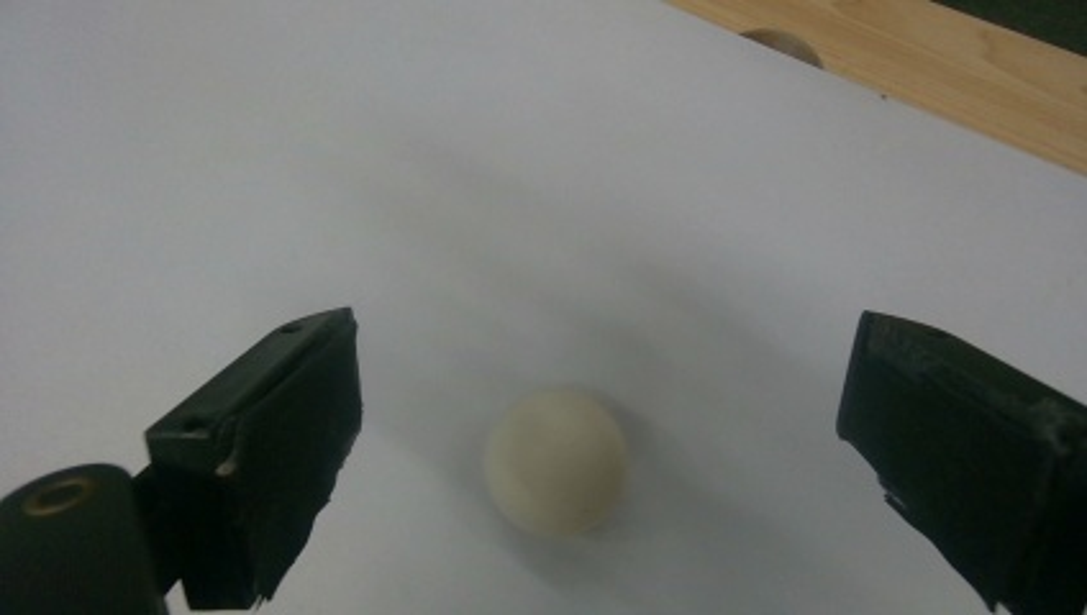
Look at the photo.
the small cream-white ball how wide
(Unit: inches) Leave out the unit. Answer: 1.8
Need depth of the small cream-white ball from the camera. (Unit: inches) Leave out the unit. Answer: 6.8
